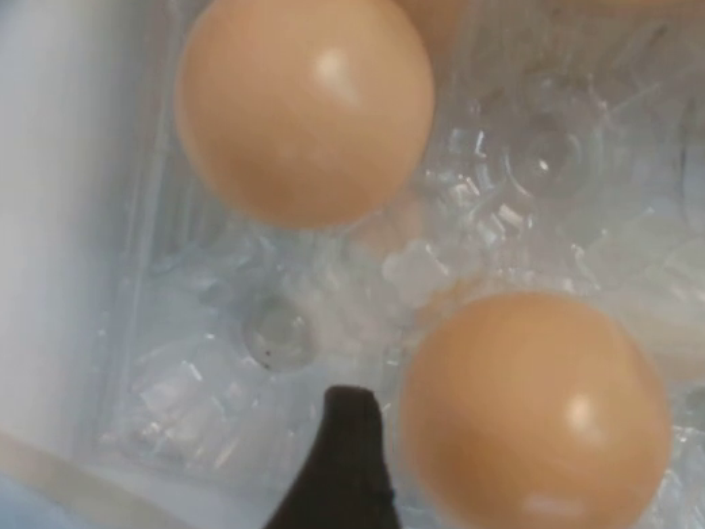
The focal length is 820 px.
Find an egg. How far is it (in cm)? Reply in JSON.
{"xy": [535, 420], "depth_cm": 13.0}
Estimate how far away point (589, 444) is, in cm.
13.0
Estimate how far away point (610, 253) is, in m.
0.17
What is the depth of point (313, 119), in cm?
13.0
